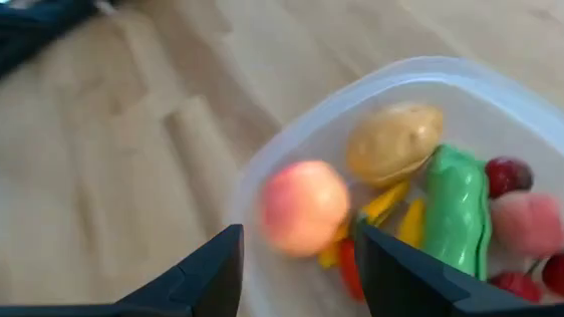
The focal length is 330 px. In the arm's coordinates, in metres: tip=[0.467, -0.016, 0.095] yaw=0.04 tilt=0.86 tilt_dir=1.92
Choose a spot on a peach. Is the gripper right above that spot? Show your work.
Peach: pixel (303, 207)
Spot straight below the gripper: (340, 277)
Error right in the image ≈ -0.012 m
Error up in the image ≈ 0.031 m
Image right, in the arm's axes = (cos(yaw), sin(yaw)) = (cos(0.04), sin(0.04)) = (0.999, 0.040)
Image up, in the arm's axes = (-sin(yaw), cos(yaw)) = (-0.040, 0.999)
Move = error right * image right + error up * image up = -0.012 * (0.999, 0.040) + 0.031 * (-0.040, 0.999) = (-0.013, 0.030) m
Target = tip + move = (0.467, -0.016) + (-0.013, 0.030) = (0.454, 0.014) m
Length of the move = sqrt((-0.013)^2 + 0.030^2) = 0.033 m
Lined up (within 0.02 m)? 0.033 >= 0.02, so no
